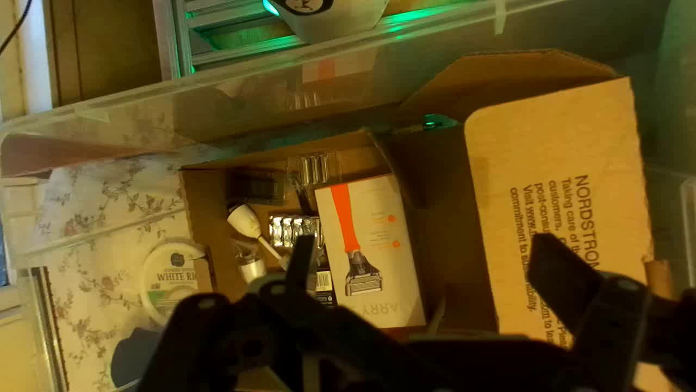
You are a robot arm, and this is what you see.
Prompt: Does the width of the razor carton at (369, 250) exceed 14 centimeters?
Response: nope

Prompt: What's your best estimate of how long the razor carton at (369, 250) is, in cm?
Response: 18.6

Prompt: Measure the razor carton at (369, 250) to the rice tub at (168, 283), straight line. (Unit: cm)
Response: 32.6

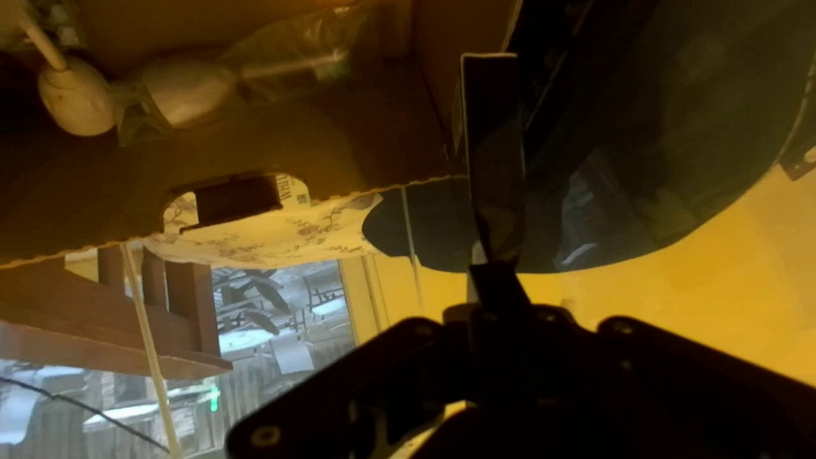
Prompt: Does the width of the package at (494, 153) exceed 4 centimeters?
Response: nope

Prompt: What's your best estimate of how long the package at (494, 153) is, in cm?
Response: 7.3

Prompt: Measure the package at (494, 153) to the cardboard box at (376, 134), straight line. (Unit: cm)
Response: 15.8

